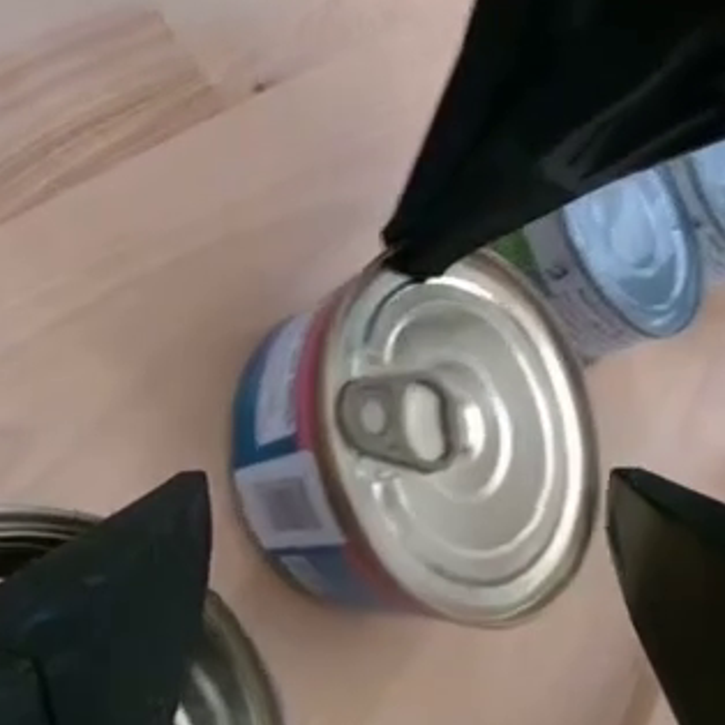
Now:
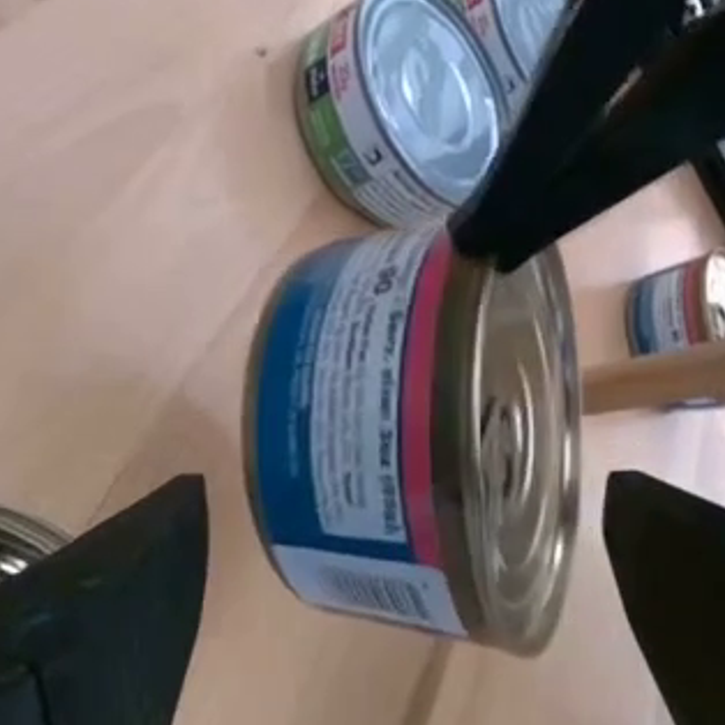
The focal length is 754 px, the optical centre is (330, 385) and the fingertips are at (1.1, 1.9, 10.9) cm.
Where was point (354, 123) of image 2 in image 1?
[541, 240]
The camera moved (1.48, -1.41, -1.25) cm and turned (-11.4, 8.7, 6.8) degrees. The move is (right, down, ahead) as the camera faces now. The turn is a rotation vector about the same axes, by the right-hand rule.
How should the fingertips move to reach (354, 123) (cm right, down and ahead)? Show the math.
In image 1: (541, 240)
Lens distortion: small
Corrected for the turn = (541, 240) rotated by (11.4, -8.7, -6.8) degrees = (403, 64)
Disparity in y = 64 - 123 = -59 px
Pixels from centre = 64 - 385 = -321 px
Depth = (focal length * move down - pixels from centre * move ahead) / disparity = (754 * (-1.41) - (-321) * (-1.25)) / (-59) = (-1063.14 - 401.25) / (-59) = -1464.39 / (-59) = 24.8 cm
Right of the camera = (x - centre x) * depth / focal length = (354 - 330) * 24.8 / 754 = 0.8 cm
Down from the camera = (y - centre y) * depth / focal length = (123 - 385) * 24.8 / 754 = -8.6 cm
Offset = (right, down, depth) - fingertips = (0.8, -8.6, 24.8) - (1.1, 1.9, 10.9) = (-0.3, -10.5, 13.9) cm
Between the fingers? no
